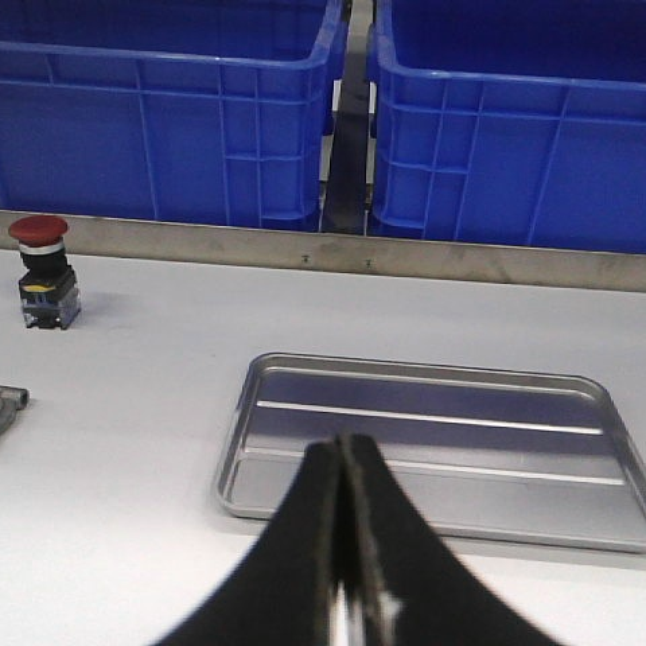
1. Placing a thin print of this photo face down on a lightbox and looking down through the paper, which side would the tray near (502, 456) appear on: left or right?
left
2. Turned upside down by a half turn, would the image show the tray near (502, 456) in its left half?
yes
